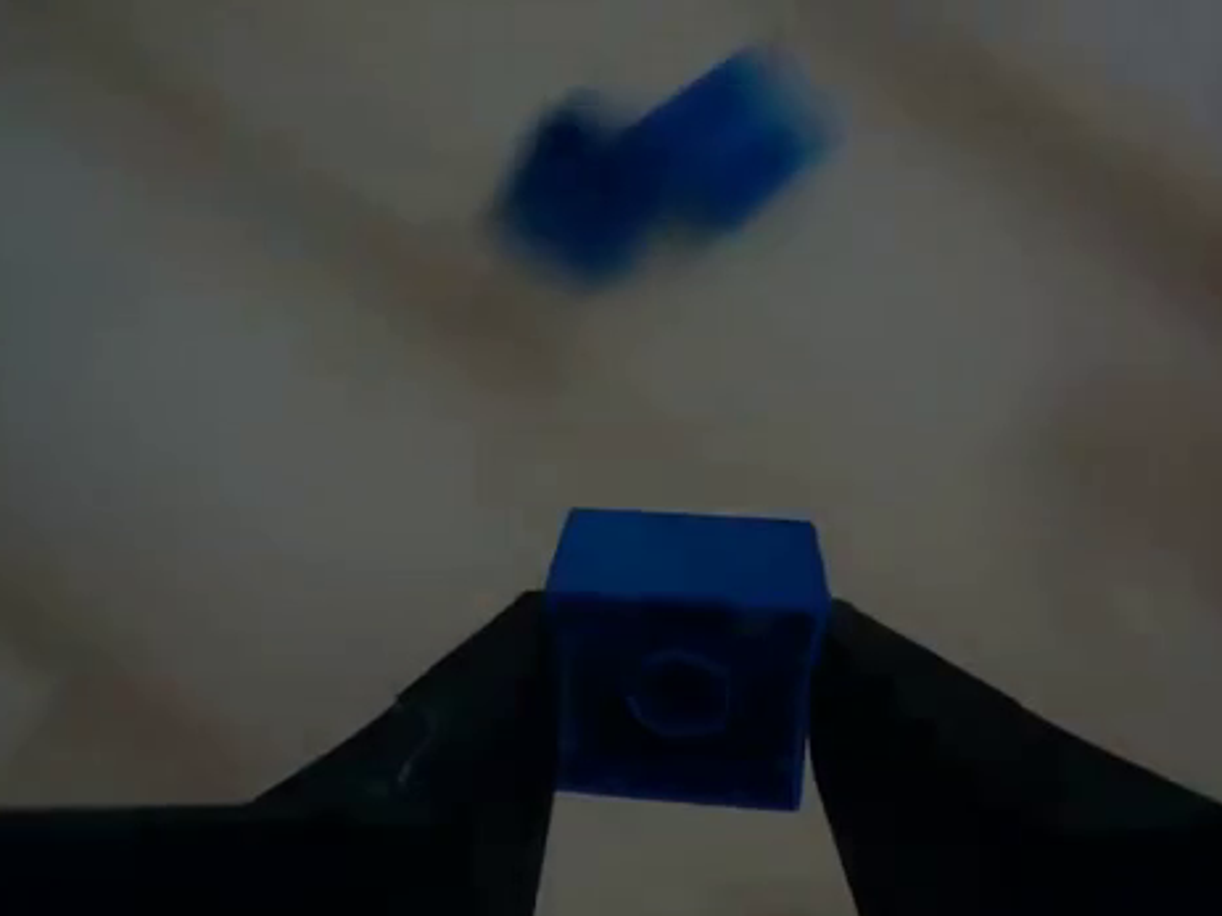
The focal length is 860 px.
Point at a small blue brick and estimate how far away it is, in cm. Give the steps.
Pixel: (690, 597)
Opposite edges: (673, 799), (693, 514)
Apparent size = sqrt((693 - 673)^2 + (799 - 514)^2) = 286 px
True size ≈ 3.3 cm
Distance from the camera = focal length * true size / apparent size = 860 * 3.3 / 286 = 9.9 cm
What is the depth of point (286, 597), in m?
0.210
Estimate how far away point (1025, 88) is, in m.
0.225
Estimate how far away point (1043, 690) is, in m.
0.223
